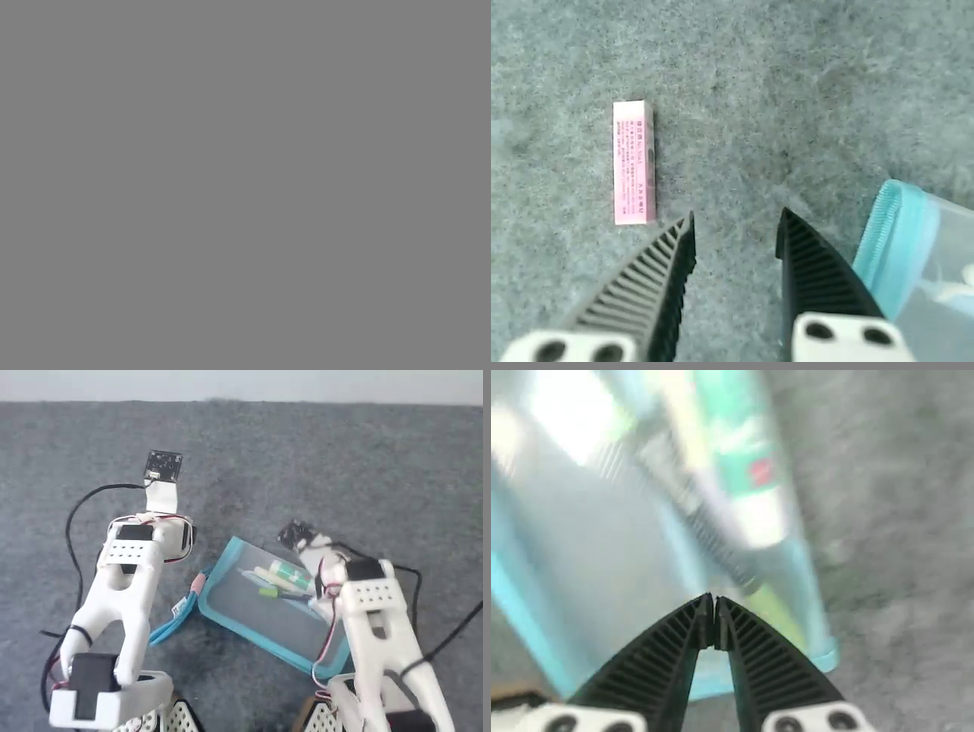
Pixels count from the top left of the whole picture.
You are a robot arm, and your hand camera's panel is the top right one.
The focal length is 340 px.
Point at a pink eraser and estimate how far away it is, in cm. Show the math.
Pixel: (633, 163)
Edge pixels: (633, 100), (635, 224)
Size in pixels = √((635 - 633)² + (224 - 100)²) = 124 px
Real size ≈ 6.0 cm
Depth = focal length · real size / size in pixels = 340 · 6.0 / 124 = 16.5 cm
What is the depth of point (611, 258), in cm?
16.9
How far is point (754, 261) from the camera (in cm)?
16.3
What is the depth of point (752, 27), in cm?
16.5
